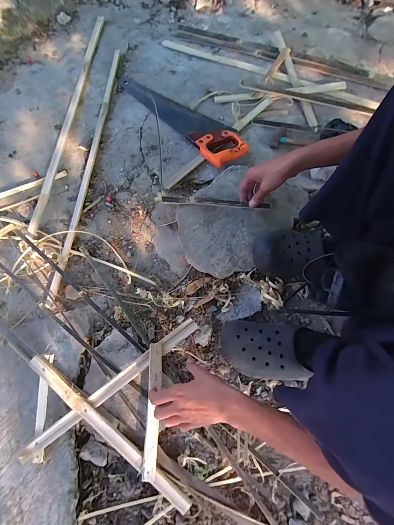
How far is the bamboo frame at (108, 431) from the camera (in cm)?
53.5
